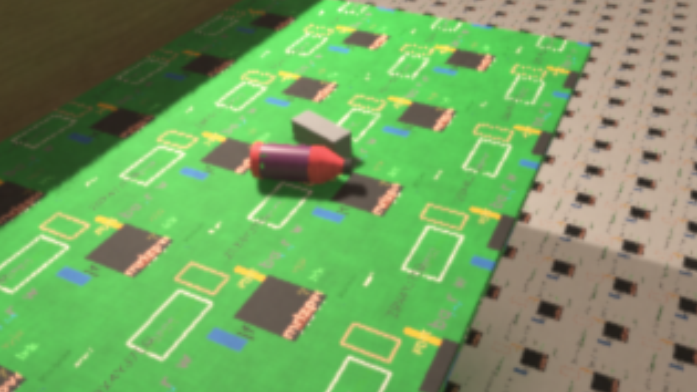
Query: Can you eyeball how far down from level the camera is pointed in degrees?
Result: 39
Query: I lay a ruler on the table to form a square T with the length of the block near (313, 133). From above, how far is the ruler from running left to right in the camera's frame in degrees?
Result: 43
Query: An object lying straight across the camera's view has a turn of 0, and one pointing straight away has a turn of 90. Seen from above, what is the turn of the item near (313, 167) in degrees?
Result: 11
